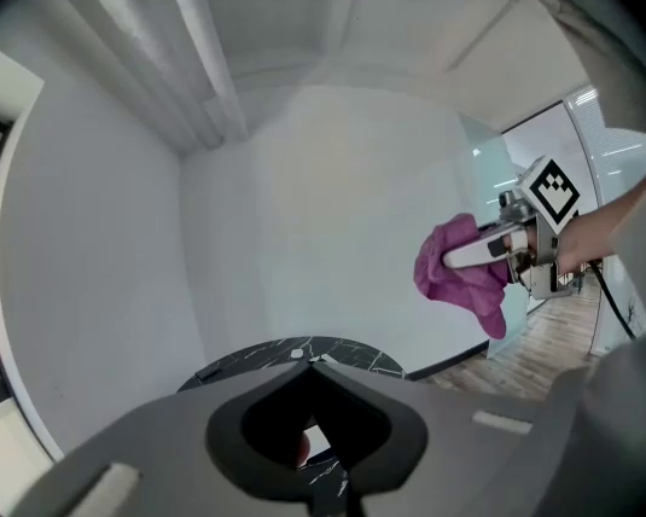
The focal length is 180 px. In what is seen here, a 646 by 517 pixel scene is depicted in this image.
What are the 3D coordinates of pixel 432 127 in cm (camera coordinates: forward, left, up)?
(134.6, -100.2, 119.6)

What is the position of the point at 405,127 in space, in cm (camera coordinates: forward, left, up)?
(129.5, -69.1, 109.7)

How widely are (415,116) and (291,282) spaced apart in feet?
5.79

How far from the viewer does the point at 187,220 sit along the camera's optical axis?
1.05m

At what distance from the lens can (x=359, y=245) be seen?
1.19m

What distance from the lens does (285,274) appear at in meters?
1.12

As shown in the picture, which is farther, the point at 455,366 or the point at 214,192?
the point at 455,366

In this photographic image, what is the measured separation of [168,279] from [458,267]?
1.23 m

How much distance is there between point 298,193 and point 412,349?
4.591ft

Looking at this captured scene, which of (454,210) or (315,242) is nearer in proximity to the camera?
(315,242)

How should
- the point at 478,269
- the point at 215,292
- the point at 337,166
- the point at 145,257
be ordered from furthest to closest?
the point at 337,166 > the point at 215,292 > the point at 145,257 > the point at 478,269

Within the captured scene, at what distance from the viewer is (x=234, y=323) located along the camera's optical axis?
106.8 centimetres

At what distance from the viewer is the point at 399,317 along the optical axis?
1.22m

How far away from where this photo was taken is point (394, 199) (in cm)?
124.4

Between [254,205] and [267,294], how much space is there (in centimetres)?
58.0

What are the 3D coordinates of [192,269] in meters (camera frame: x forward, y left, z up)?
(1.041, 0.866, -0.066)

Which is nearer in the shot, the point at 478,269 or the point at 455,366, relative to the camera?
the point at 478,269

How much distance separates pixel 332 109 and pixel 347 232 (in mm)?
998

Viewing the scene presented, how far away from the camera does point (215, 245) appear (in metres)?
1.07

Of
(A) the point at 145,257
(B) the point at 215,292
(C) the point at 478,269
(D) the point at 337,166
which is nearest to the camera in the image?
(C) the point at 478,269

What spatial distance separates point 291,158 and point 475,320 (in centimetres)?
201.6

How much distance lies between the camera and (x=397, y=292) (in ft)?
4.01

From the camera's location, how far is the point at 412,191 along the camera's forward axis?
1.27m
